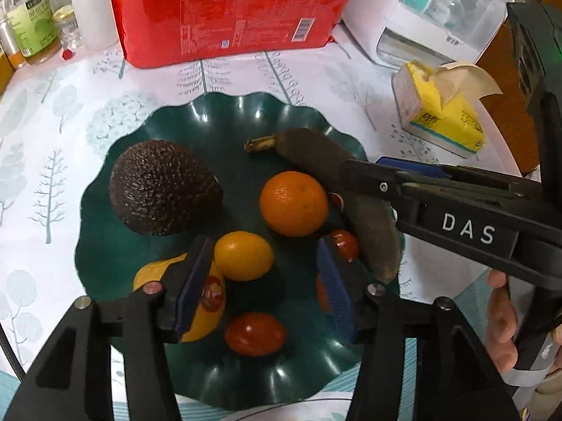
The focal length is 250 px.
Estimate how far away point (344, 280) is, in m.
0.079
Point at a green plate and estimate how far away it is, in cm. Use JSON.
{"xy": [199, 116], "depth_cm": 19.8}
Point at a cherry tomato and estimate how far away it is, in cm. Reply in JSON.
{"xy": [255, 332], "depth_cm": 11.9}
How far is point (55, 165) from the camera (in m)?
0.174
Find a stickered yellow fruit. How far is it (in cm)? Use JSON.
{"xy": [204, 318], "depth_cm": 11.0}
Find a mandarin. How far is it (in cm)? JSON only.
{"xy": [294, 204], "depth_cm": 15.1}
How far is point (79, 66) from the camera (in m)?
0.237
